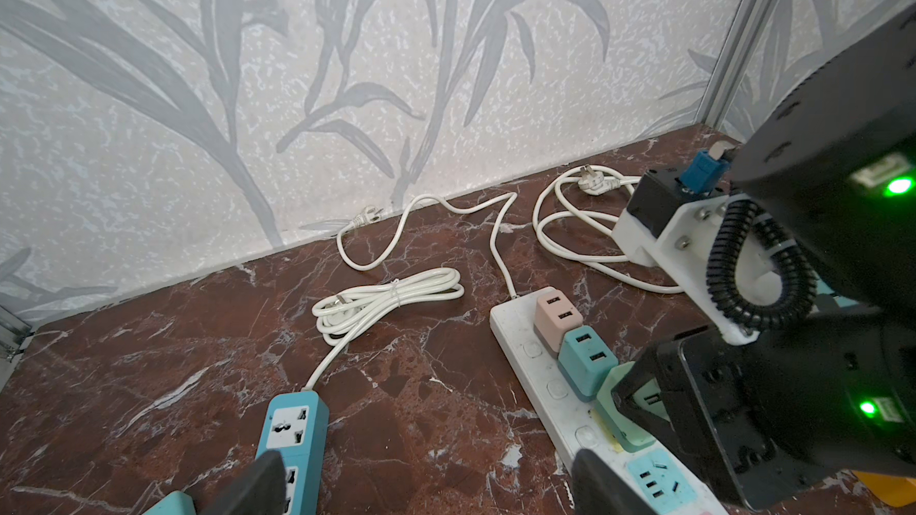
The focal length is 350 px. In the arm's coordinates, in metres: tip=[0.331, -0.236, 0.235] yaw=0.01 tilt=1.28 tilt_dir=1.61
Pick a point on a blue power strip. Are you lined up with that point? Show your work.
Blue power strip: pixel (291, 436)
Spot straight below the gripper: below the image
Offset right in the image ≈ -0.140 m
Offset up in the image ≈ 0.098 m
Image right, in the arm's axes = (cos(yaw), sin(yaw)) = (cos(0.01), sin(0.01)) = (1.000, 0.010)
Image up, in the arm's axes = (-sin(yaw), cos(yaw)) = (-0.010, 1.000)
Move = offset right * image right + offset up * image up = -0.140 * (1.000, 0.010) + 0.098 * (-0.010, 1.000) = (-0.141, 0.097) m
Goal = tip + move = (0.331, -0.236) + (-0.141, 0.097) = (0.190, -0.139) m
Distance to move = sqrt((-0.141)^2 + 0.097^2) = 0.171 m
Lined up (within 0.02 m)? 0.171 >= 0.02, so no
